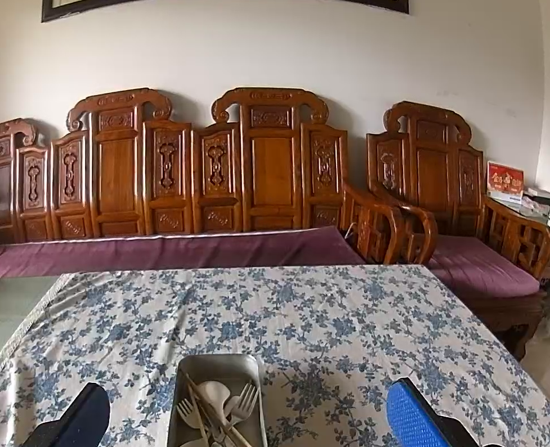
The distance from the camera to the spot at (x=482, y=394) is 0.5 m.
The spot at (x=414, y=57) has a depth from the camera of 1.5 m.
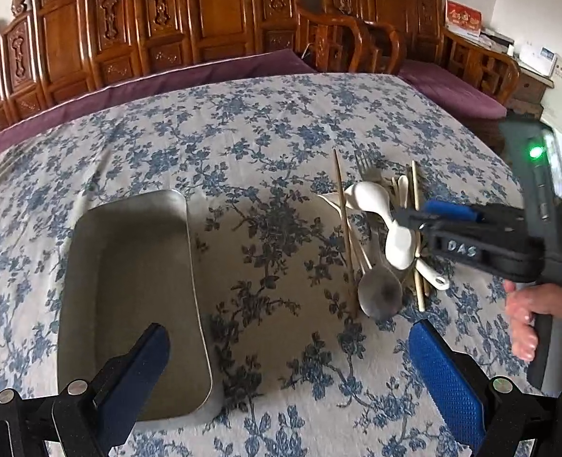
The distance from the camera to the spot at (x=236, y=129) is 0.5 m.
The spot at (x=199, y=360) has a depth from the camera of 0.2 m.
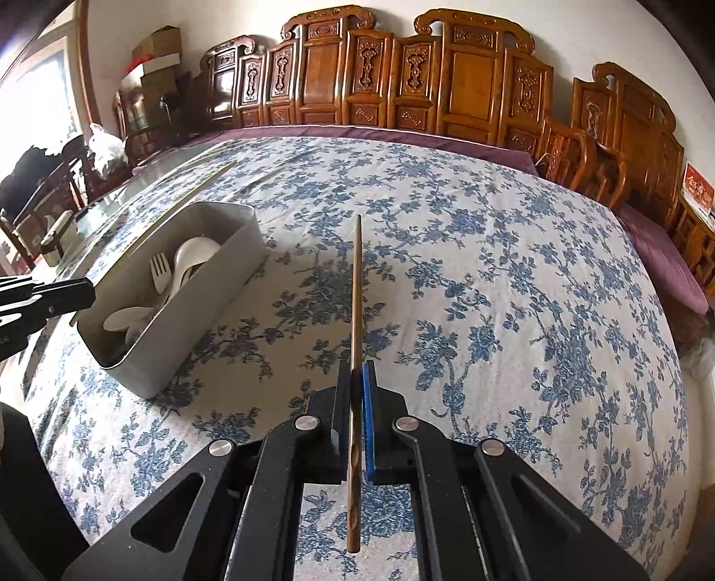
The distance from the camera to the spot at (x=499, y=122) is 0.8 m.
The spot at (x=553, y=345) has a depth from the camera of 0.2 m.
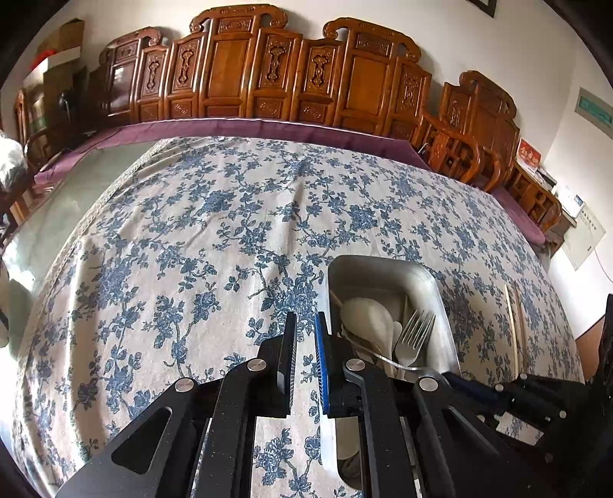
The distance from the camera to the spot at (x=227, y=191) is 0.4 m.
The spot at (x=415, y=201) has a depth from the camera of 0.4 m.
